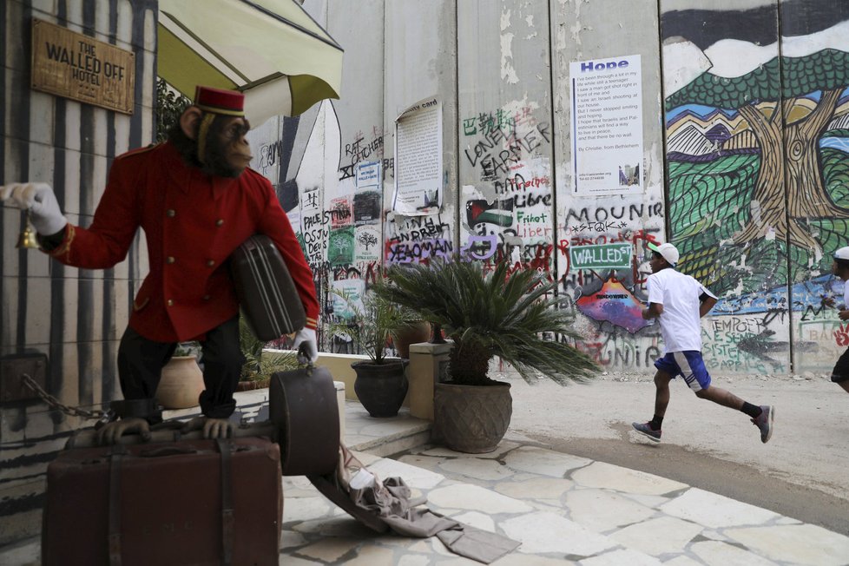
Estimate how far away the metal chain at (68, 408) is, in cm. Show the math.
Edge pixels: (20, 379), (109, 418)
Physical span ≈ 39.5 cm
Apparent span = sqrt((109 - 20)^2 + (418 - 379)^2) = 97 px
Focal length ≈ 560 px
Depth = focal length * physical span / apparent span = 560 * 39.5 / 97 = 228.0 cm
